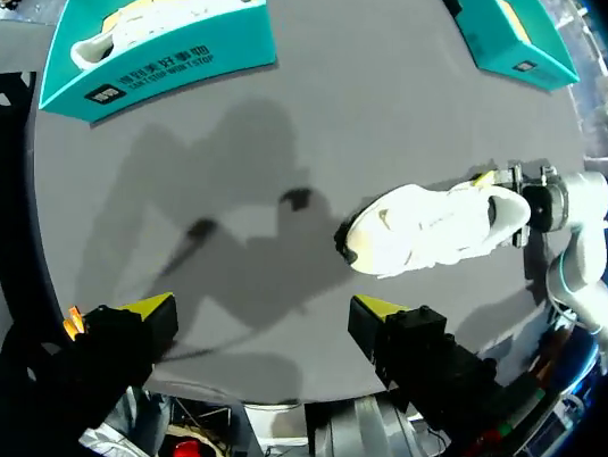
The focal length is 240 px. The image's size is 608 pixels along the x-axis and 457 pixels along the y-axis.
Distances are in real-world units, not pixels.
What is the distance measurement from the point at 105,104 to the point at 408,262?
0.506 metres

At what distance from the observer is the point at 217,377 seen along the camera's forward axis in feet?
1.257

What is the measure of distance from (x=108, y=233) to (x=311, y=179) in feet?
1.217

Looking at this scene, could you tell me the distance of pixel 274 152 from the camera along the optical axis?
0.320m

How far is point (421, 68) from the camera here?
301 millimetres

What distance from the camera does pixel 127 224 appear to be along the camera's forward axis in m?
0.329

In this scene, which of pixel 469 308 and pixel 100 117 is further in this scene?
pixel 469 308

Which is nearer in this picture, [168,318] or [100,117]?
[168,318]

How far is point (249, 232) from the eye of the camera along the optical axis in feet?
1.108

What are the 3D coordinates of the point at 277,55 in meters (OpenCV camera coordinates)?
(-0.032, -0.259, 0.292)

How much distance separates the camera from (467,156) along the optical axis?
0.329m

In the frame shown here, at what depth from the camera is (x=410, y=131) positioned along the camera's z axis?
12.62 inches

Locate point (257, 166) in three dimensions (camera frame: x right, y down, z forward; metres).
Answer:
(-0.064, -0.086, 0.322)

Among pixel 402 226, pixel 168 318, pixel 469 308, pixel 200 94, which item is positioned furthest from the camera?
pixel 469 308

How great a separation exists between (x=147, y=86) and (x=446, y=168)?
0.483 metres

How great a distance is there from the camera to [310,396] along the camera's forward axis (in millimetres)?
396

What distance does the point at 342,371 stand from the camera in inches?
15.21

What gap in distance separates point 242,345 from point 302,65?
0.459 metres

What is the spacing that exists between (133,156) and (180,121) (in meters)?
0.103

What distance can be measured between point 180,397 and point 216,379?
14.1 cm

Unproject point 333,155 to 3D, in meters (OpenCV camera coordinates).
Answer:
(0.043, -0.101, 0.323)

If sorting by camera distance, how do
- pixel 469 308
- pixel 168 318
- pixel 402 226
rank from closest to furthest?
1. pixel 168 318
2. pixel 402 226
3. pixel 469 308
